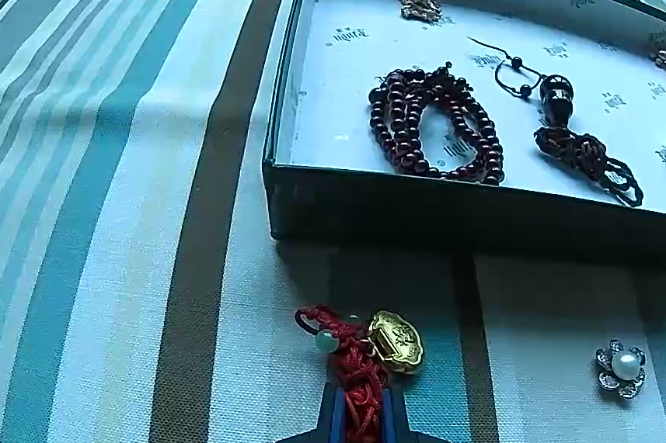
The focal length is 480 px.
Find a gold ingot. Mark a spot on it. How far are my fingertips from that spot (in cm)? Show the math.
Where the fingertips would meet: pixel (362, 409), depth ≈ 13.1 cm
Gold ingot: pixel (395, 340), depth ≈ 13.6 cm
Ahead = object depth - fingertip depth = 13.6 - 13.1 = 0.5 cm
Right of the fingertips ≈ 0.9 cm
Down from the fingertips ≈ -1.9 cm
Total distance = √(ahead² + right² + down²) = √(0.5² + 0.9² + (-1.9)²) = 2.2 cm
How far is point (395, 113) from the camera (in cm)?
16.6
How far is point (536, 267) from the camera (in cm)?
16.4
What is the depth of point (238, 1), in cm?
23.5
